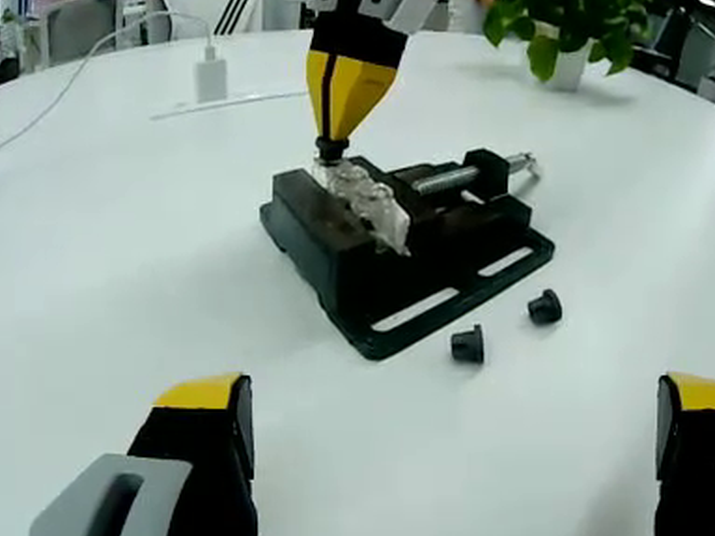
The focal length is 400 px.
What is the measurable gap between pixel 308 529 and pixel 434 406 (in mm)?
77

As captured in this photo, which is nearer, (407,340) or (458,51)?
(407,340)

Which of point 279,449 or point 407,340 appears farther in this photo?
point 407,340

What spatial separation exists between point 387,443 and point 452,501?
0.04 meters

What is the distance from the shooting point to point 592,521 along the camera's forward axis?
11.3cm

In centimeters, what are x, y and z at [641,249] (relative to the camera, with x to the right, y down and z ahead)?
(22.5, -0.9, 25.9)

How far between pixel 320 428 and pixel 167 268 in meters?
0.14

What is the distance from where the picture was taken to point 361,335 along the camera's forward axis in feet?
0.61

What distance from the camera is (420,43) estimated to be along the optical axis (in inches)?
37.84

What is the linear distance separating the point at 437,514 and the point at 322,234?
5.17 inches

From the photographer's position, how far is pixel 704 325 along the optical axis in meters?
0.19

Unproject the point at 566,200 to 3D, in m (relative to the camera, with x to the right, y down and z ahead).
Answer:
(0.186, -0.058, 0.314)

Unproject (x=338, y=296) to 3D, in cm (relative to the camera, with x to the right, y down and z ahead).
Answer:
(-0.9, 1.3, 18.7)

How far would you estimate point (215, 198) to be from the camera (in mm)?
286

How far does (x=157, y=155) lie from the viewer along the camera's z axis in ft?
1.12

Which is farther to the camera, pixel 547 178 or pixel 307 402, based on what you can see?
pixel 547 178

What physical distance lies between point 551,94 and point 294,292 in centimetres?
68.5

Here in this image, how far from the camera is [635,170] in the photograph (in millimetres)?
384

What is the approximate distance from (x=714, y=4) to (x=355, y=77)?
19.623 feet

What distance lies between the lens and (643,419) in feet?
0.48

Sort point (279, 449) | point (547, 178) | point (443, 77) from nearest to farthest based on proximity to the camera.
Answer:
point (279, 449), point (547, 178), point (443, 77)

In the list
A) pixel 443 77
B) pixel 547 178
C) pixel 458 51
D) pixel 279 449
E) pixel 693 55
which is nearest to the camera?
pixel 279 449

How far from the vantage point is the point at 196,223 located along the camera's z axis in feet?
0.85
